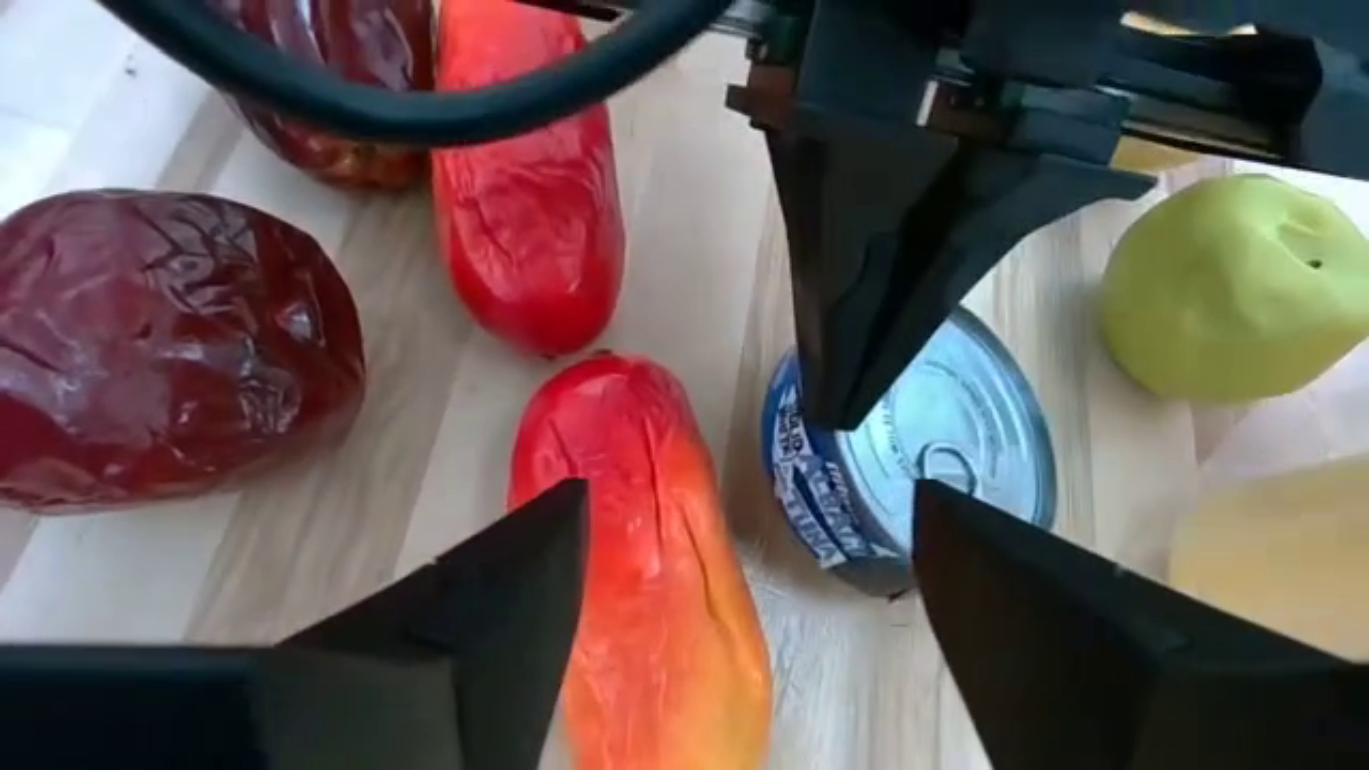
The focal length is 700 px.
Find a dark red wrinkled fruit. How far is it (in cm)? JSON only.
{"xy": [174, 341], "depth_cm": 13.9}
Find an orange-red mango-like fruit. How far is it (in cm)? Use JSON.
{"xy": [640, 567], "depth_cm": 15.5}
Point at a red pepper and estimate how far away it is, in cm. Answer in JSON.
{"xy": [525, 182], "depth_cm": 18.2}
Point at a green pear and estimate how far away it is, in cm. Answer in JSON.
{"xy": [1228, 279], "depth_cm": 21.1}
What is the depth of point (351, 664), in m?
0.044
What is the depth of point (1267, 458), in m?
0.258
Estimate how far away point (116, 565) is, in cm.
18.0
